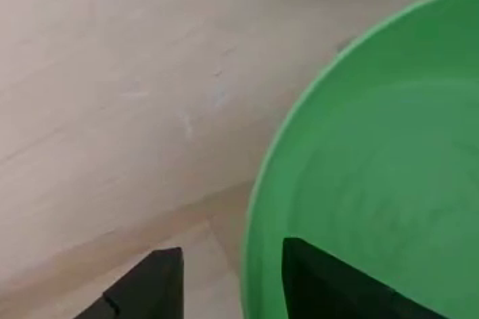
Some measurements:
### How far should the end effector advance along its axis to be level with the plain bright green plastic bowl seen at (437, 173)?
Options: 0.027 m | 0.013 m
0.027 m

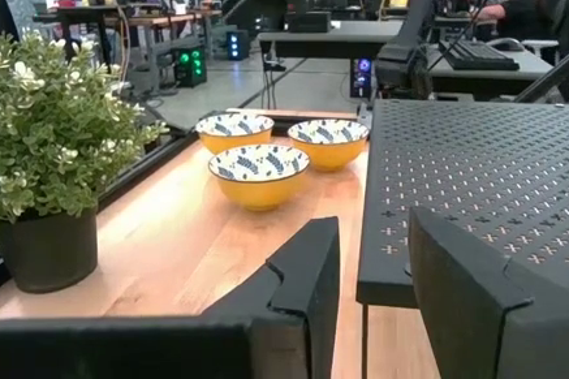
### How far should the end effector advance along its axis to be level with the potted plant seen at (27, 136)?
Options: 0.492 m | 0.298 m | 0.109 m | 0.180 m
0.180 m

